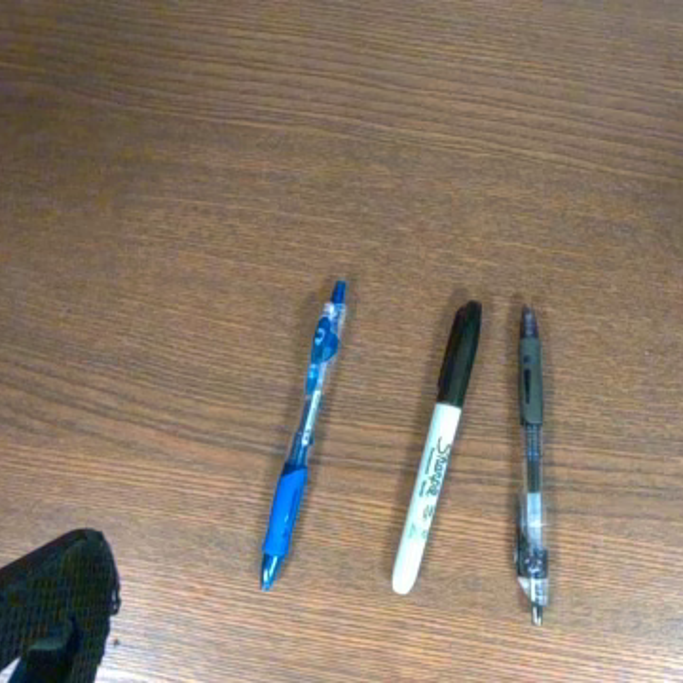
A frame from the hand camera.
How far off is the Sharpie marker at pixel (x=465, y=331) from the hand's fingertips (centimeters)? No need to be exact.
~20 centimetres
How far must I translate sideways so my jaws align with the blue pen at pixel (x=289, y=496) (centimeters)? No need to be exact.
left: 6 centimetres
How far does the hand need to go straight ahead to be even with the blue pen (centimeters)? No need to be exact.
~15 centimetres
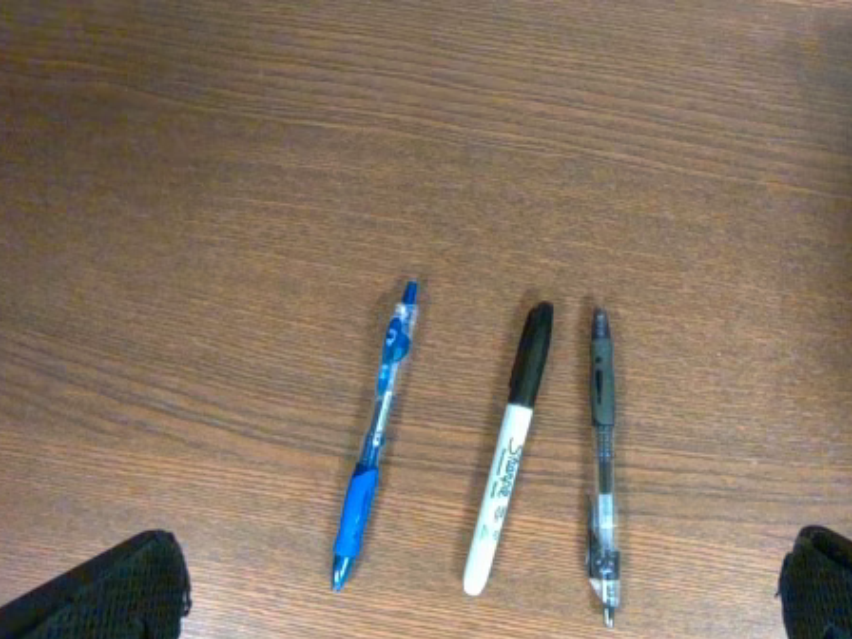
How far off is the Sharpie marker at pixel (x=537, y=331) from the hand's fingertips (centimeters)? No need to be exact.
~20 centimetres
How far must I translate sideways so my jaws align with the blue pen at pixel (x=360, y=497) (centimeters)? No need to be exact.
left: 6 centimetres
How far does the hand need to go straight ahead to be even with the blue pen (centimeters)? No need to be exact.
~15 centimetres
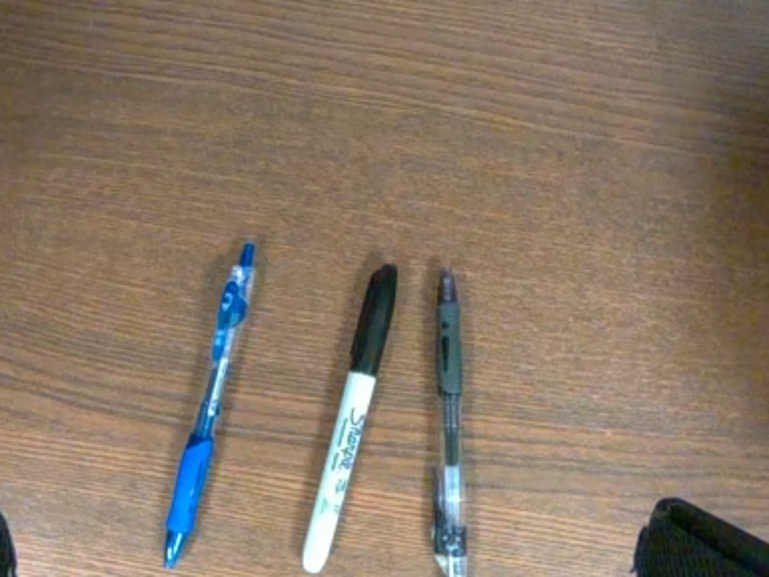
How far off is the blue pen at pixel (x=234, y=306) from the hand's fingertips (centimeters)? No need to be exact.
~20 centimetres
